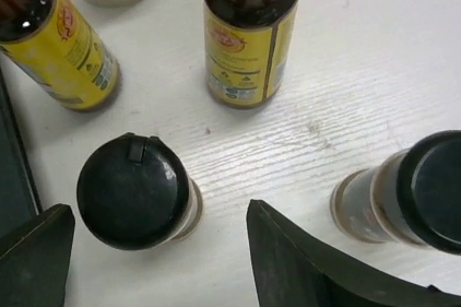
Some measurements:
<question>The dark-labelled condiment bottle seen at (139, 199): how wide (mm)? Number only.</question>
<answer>40</answer>
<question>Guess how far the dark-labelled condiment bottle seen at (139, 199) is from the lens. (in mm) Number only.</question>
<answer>152</answer>
